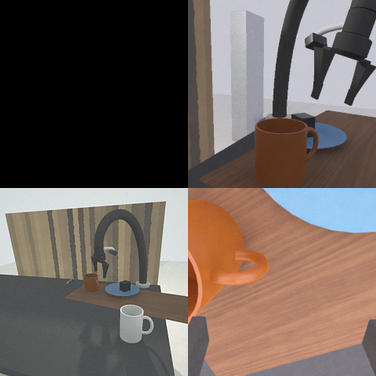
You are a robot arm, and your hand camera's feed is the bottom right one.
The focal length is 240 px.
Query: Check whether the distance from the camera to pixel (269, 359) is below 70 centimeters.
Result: Yes
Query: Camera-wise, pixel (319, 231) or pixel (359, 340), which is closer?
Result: Pixel (319, 231)
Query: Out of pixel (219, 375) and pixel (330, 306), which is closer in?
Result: Pixel (330, 306)
